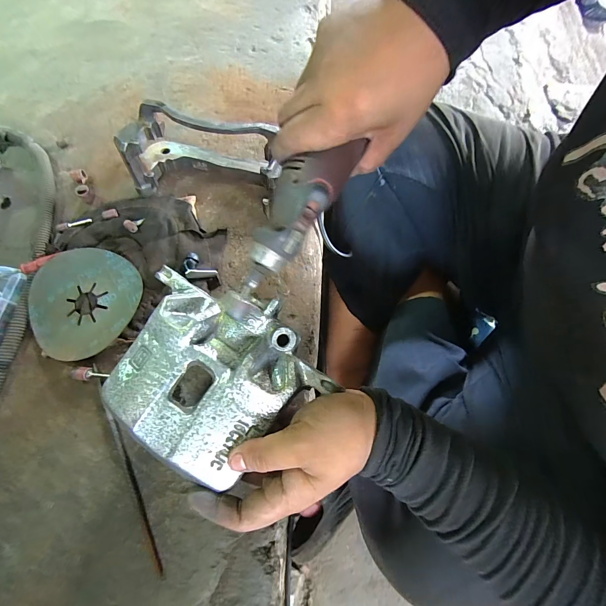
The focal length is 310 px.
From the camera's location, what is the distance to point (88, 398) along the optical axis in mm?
283

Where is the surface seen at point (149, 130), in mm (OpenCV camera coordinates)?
(-158, -178, 320)

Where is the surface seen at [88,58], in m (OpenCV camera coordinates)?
(-0.304, -0.347, 0.439)

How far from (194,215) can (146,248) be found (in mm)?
62

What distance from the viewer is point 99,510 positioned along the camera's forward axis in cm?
25.2

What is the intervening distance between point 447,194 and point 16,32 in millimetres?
659

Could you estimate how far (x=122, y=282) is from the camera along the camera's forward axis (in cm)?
30.9

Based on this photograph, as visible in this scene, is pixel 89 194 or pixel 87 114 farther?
pixel 87 114

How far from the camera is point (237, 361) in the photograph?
22.3cm

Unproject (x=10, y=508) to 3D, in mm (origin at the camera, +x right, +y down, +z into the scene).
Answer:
(-239, 167, 253)

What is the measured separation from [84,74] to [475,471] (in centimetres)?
63.1

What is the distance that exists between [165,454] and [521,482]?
23.3cm

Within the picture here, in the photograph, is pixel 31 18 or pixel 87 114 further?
pixel 31 18

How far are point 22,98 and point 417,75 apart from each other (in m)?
0.52

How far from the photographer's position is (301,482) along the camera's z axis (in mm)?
192

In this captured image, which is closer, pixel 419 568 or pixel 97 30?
pixel 419 568

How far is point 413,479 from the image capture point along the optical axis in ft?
0.66

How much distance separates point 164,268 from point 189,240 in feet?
0.28

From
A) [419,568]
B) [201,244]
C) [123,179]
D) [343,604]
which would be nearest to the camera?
[419,568]

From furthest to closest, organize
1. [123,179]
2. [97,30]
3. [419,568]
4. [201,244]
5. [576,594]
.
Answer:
[97,30]
[123,179]
[201,244]
[419,568]
[576,594]

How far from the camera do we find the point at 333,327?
0.46 m

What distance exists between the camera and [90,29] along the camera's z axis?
46.7 centimetres

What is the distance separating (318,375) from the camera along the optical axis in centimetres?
22.8
